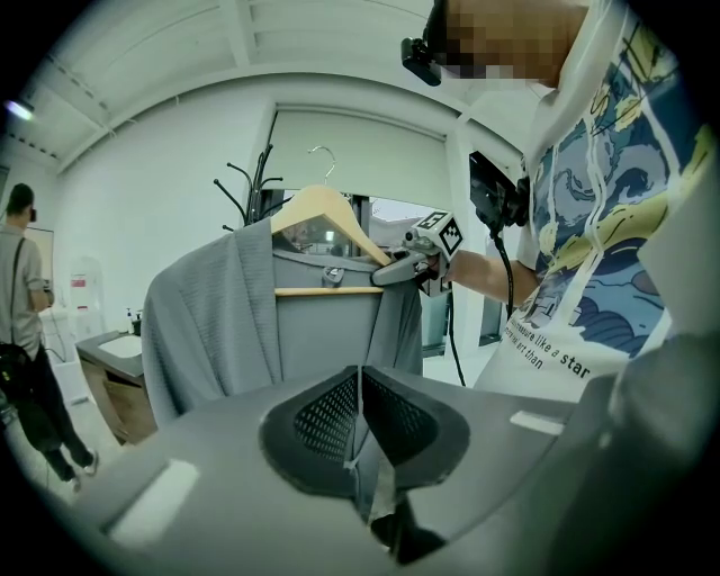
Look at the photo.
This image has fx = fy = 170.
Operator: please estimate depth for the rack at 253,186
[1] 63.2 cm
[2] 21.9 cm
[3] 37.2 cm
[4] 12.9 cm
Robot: 1
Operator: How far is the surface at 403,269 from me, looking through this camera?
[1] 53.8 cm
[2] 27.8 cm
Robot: 2
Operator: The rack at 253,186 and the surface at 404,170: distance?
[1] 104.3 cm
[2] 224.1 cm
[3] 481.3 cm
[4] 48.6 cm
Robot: 1
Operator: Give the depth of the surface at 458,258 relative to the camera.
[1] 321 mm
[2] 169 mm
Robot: 1
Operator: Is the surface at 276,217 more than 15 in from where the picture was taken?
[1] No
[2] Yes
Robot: 1
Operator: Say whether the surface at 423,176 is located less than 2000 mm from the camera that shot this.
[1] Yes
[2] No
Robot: 1
